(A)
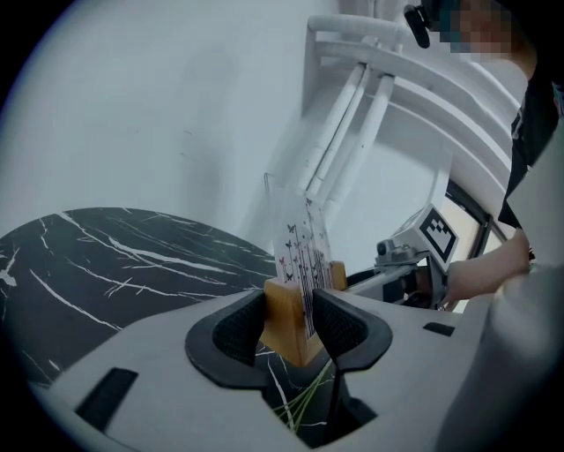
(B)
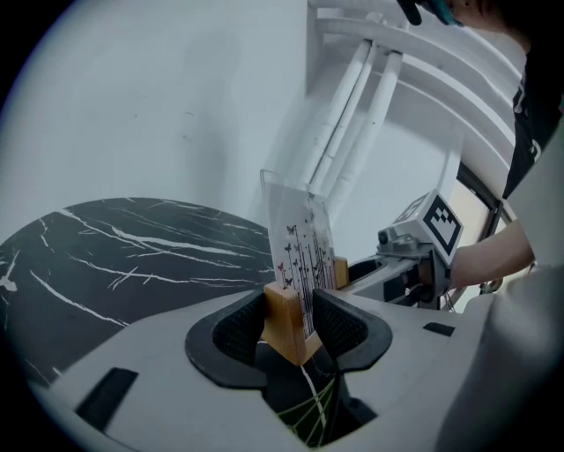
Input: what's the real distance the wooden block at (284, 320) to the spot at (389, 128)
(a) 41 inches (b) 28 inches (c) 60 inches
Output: a
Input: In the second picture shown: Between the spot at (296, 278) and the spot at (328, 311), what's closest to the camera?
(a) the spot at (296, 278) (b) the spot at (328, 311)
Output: b
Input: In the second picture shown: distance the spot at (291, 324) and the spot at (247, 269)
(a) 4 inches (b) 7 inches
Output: b
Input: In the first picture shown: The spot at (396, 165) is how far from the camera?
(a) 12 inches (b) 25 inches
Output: b
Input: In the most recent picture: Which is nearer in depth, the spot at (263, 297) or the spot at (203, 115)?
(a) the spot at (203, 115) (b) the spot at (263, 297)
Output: b
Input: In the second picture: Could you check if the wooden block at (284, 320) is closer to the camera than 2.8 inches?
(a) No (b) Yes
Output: a
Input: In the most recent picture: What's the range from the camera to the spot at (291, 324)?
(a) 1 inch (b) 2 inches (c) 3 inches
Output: c
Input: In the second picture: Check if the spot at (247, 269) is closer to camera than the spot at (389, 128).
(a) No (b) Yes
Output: b
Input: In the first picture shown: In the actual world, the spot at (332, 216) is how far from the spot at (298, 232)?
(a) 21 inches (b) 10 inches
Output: a
